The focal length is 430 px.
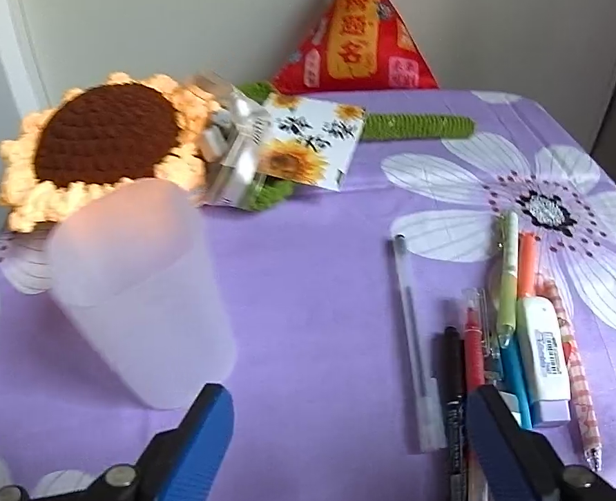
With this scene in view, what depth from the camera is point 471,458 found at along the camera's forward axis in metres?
0.173

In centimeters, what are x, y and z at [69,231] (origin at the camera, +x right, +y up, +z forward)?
(-11.1, 1.0, 17.4)

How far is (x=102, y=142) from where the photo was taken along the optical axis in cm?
28.1

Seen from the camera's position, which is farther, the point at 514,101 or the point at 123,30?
the point at 123,30

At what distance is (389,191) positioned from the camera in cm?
32.5

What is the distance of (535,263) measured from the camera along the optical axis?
26.2 cm

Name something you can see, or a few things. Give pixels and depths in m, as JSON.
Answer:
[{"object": "crocheted sunflower", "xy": [105, 142], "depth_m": 0.281}, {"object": "pens", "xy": [455, 370], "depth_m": 0.214}, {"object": "frosted plastic cup", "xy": [145, 294], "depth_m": 0.150}]

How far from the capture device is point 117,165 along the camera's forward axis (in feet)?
0.934

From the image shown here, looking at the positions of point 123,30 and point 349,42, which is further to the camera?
point 123,30

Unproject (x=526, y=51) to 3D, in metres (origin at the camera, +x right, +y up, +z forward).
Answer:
(0.373, 0.363, 0.619)

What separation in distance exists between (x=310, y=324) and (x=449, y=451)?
10.6cm

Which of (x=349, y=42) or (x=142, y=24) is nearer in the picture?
(x=349, y=42)

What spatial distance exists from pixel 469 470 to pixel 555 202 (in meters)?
0.246

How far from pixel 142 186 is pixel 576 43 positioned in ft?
2.582

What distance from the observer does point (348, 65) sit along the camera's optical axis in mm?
481

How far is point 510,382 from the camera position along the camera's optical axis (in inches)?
7.90

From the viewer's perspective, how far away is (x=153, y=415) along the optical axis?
20.6 cm

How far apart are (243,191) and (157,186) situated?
10.3 cm
